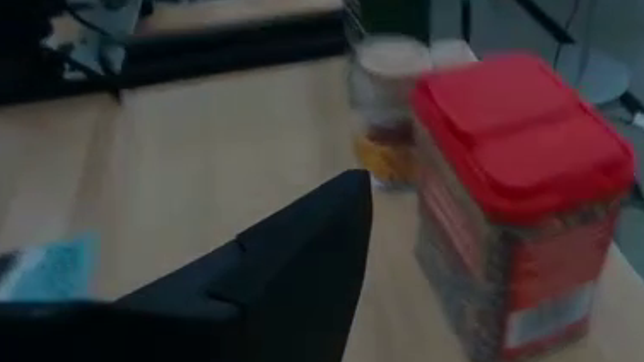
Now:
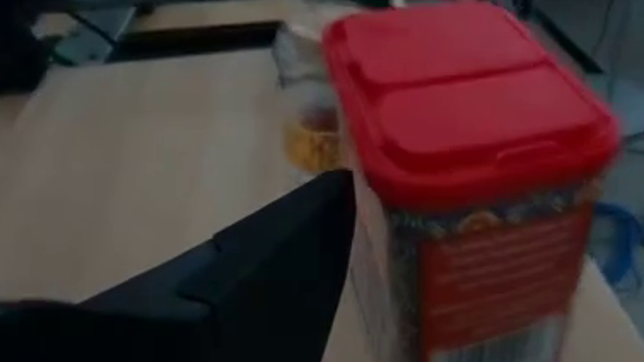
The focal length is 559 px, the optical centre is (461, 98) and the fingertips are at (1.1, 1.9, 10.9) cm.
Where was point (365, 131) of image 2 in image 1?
[469, 171]
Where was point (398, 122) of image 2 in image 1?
[493, 164]
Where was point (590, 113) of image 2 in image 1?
[618, 148]
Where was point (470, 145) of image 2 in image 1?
[544, 179]
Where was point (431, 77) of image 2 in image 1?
[503, 125]
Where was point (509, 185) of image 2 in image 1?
[570, 203]
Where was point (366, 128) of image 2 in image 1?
[471, 169]
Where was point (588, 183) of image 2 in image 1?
[617, 196]
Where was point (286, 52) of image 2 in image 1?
[359, 83]
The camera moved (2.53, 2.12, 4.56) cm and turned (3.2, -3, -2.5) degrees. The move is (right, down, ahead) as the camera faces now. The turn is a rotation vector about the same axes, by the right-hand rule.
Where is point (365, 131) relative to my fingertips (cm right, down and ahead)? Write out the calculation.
Same point in image 1: (469, 171)
Lens distortion: small
Corrected for the turn = (469, 171) rotated by (-3.2, 3, 2.5) degrees = (495, 204)
Disparity in x = 495 - 365 = 130 px
Pixels from centre = 495 - 461 = 34 px
Depth = (focal length · move right - pixels from centre · move ahead) / disparity = (559 · 2.53 - 34 · 4.56) / 130 = (1414.27 - 155.04) / 130 = 1259.23 / 130 = 9.7 cm
Right of the camera = (x - centre x) · depth / focal length = (365 - 461) · 9.7 / 559 = -1.7 cm
Down from the camera = (y - centre y) · depth / focal length = (131 - 98) · 9.7 / 559 = 0.6 cm
Offset = (right, down, depth) - fingertips = (-1.7, 0.6, 9.7) - (1.1, 1.9, 10.9) = (-2.8, -1.3, -1.2) cm
If I closed now, would that point be between the fingertips? maybe
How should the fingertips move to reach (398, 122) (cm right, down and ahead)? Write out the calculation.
Same point in image 1: (493, 164)
Lens distortion: small
Corrected for the turn = (493, 164) rotated by (-3.2, 3, 2.5) degrees = (519, 198)
Disparity in x = 519 - 398 = 121 px
Pixels from centre = 519 - 461 = 58 px
Depth = (focal length · move right - pixels from centre · move ahead) / disparity = (559 · 2.53 - 58 · 4.56) / 121 = (1414.27 - 264.48) / 121 = 1149.79 / 121 = 9.5 cm
Right of the camera = (x - centre x) · depth / focal length = (398 - 461) · 9.5 / 559 = -1.1 cm
Down from the camera = (y - centre y) · depth / focal length = (122 - 98) · 9.5 / 559 = 0.4 cm
Offset = (right, down, depth) - fingertips = (-1.1, 0.4, 9.5) - (1.1, 1.9, 10.9) = (-2.2, -1.5, -1.4) cm
If I closed now, would that point be between the fingertips? no
